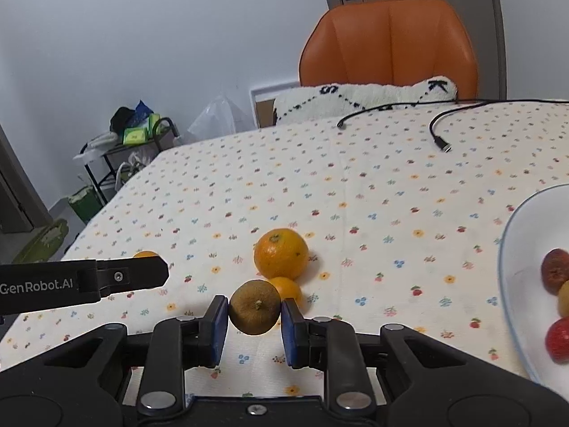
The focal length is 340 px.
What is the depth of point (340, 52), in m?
0.793
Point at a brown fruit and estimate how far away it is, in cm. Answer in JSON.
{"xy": [255, 303], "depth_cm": 13.1}
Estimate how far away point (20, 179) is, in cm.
219.1
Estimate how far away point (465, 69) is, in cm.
57.5
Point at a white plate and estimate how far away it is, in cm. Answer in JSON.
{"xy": [541, 220], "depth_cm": 16.5}
